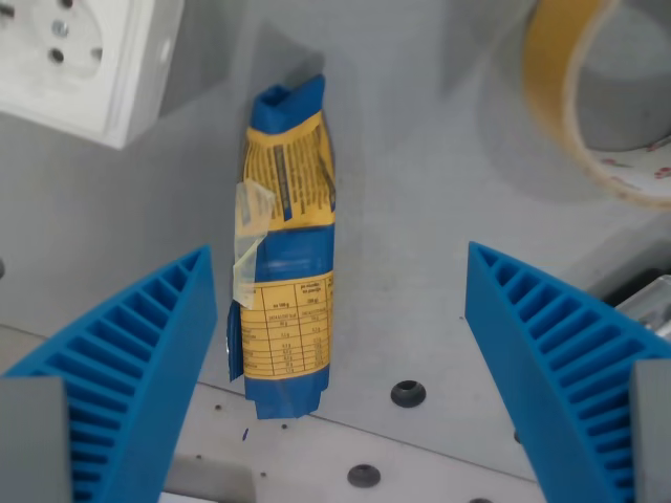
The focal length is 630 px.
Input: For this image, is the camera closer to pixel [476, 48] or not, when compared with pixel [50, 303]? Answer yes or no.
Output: yes
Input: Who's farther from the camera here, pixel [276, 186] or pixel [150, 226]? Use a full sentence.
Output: Ranking pixel [276, 186] and pixel [150, 226] by depth, the farther comes out as pixel [150, 226].
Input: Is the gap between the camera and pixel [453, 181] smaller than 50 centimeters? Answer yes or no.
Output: yes
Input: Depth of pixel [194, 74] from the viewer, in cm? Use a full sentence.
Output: The range from the camera to pixel [194, 74] is 25.1 centimeters.
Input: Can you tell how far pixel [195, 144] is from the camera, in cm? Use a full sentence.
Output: Judging by eye, pixel [195, 144] is 26.4 centimeters from the camera.
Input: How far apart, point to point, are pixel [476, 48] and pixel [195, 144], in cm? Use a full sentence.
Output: The 3D distance between pixel [476, 48] and pixel [195, 144] comes to 11.9 centimeters.
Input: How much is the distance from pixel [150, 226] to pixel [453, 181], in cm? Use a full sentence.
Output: The distance from pixel [150, 226] to pixel [453, 181] is 13.4 centimeters.
